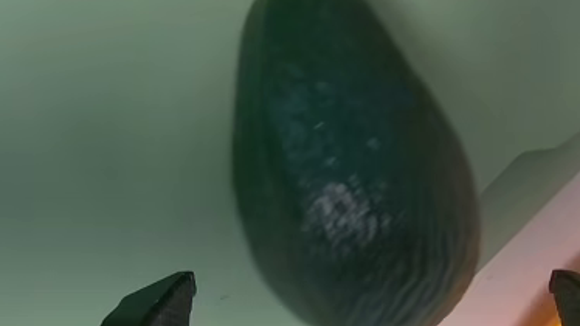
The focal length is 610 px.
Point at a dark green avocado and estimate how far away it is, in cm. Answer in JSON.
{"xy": [357, 197], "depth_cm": 13.6}
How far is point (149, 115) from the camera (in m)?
0.166
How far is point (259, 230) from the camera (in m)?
0.154
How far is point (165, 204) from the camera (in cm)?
17.4
